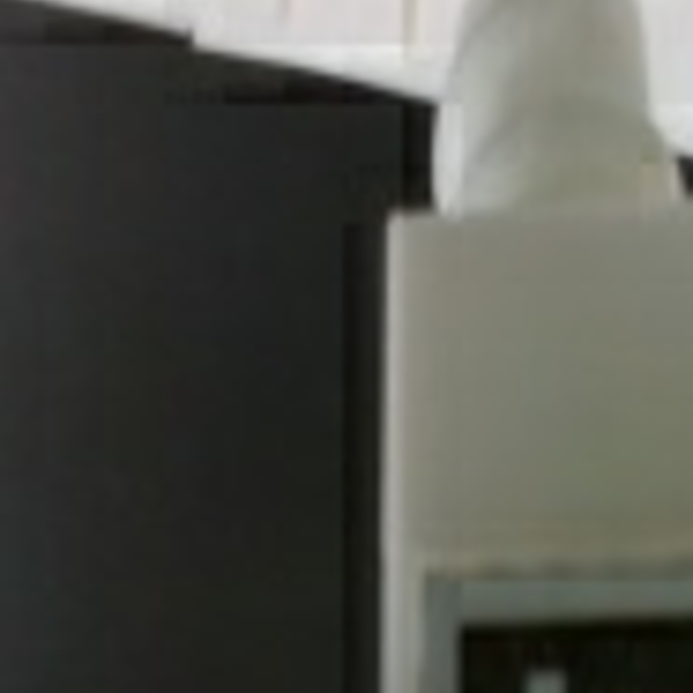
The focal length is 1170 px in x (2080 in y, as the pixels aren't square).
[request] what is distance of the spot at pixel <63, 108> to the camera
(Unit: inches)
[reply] 9.9 inches
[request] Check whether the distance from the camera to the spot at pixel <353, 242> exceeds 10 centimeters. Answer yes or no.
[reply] yes
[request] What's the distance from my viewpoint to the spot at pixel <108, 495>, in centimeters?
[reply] 30.0 centimeters
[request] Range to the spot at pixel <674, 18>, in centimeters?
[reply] 18.3 centimeters
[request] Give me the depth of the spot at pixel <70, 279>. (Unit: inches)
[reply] 10.7 inches
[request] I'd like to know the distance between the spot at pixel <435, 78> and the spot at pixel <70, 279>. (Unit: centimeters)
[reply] 10.8 centimeters
